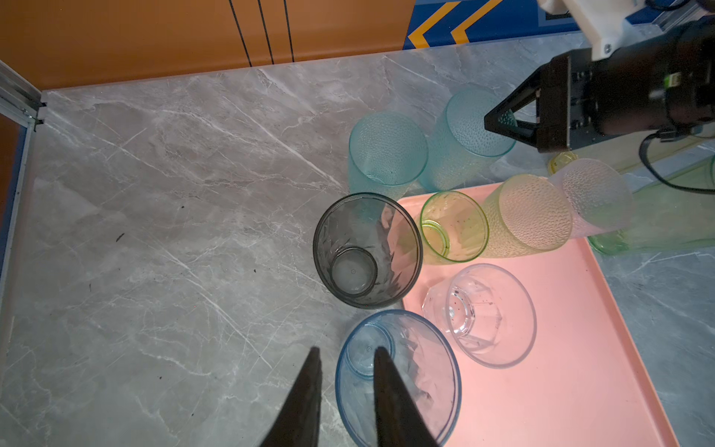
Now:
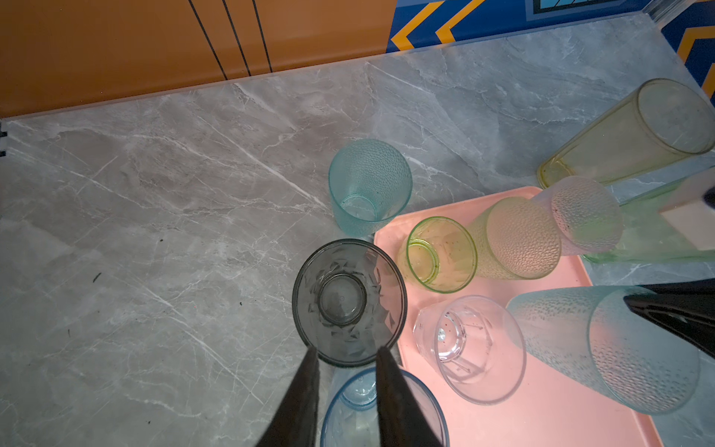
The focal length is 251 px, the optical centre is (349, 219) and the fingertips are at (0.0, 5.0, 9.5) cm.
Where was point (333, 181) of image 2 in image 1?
[352, 147]
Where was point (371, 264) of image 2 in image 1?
[384, 231]
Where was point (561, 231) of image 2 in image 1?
[573, 207]
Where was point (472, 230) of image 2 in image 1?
[484, 205]
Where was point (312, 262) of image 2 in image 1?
[328, 221]
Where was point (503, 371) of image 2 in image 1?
[513, 340]
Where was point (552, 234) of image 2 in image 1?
[563, 207]
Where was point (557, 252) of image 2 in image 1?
[568, 224]
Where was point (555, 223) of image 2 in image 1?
[565, 200]
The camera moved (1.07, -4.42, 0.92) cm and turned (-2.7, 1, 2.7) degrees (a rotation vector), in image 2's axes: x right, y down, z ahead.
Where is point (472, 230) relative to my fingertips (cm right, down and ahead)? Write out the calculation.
Match in image 1: (484, 205)
Lens distortion: small
With the camera's turn undone = (484, 205) rotated by (2.7, -1, -2.7) degrees = (478, 187)
Parallax in y = 187 - 230 = -43 px
Pixels from centre = 187 - 219 = -32 px
Depth = (focal length * move down - pixels from centre * move ahead) / parallax = (251 * (-4.42) - (-32) * 0.92) / (-43) = (-1109.42 - (-29.44)) / (-43) = -1079.98 / (-43) = 25.1 cm
Right of the camera = (x - centre x) * depth / focal length = (472 - 349) * 25.1 / 251 = 12.3 cm
Down from the camera = (y - centre y) * depth / focal length = (230 - 219) * 25.1 / 251 = 1.1 cm
Offset = (right, down, depth) - fingertips = (12.3, 1.1, 25.1) - (0.0, 5.0, 9.5) = (12.3, -3.9, 15.6) cm
Between the fingers? no
